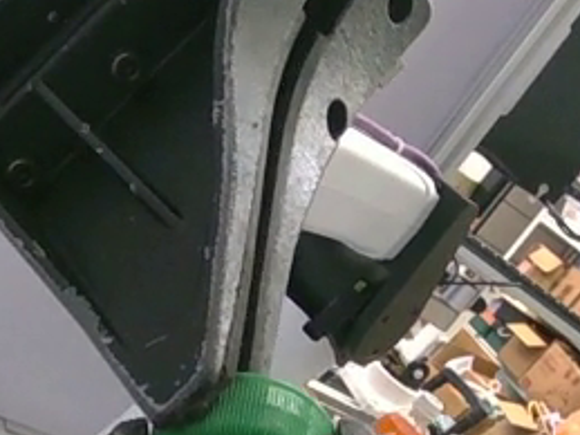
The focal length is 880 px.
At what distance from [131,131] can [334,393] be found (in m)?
0.886

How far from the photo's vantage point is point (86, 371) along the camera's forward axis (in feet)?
2.765

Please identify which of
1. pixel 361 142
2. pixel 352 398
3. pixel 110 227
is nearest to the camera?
pixel 110 227

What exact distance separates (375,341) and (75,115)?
0.382 metres

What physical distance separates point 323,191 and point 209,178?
0.278 metres

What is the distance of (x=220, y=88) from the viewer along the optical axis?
0.508 feet

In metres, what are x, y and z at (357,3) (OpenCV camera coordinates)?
(0.014, -0.043, 0.186)

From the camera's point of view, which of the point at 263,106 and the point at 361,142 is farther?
the point at 361,142

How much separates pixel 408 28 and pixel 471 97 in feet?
2.163

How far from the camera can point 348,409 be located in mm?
1020

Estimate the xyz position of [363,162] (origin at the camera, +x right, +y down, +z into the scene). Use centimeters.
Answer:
(3.6, -2.6, 44.0)

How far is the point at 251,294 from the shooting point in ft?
0.485

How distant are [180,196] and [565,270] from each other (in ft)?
13.032

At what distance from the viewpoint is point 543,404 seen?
3.494 metres

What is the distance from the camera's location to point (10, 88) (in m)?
0.178

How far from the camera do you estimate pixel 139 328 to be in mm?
140

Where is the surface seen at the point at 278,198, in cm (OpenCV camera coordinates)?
(-0.2, -0.3, 16.1)

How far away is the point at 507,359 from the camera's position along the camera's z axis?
3.658 metres

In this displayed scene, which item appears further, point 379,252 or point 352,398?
point 352,398

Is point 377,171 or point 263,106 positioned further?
point 377,171

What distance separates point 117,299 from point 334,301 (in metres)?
0.379

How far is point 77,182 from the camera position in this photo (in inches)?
6.74

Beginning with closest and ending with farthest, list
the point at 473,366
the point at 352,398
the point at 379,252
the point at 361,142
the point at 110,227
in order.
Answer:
the point at 110,227
the point at 361,142
the point at 379,252
the point at 352,398
the point at 473,366
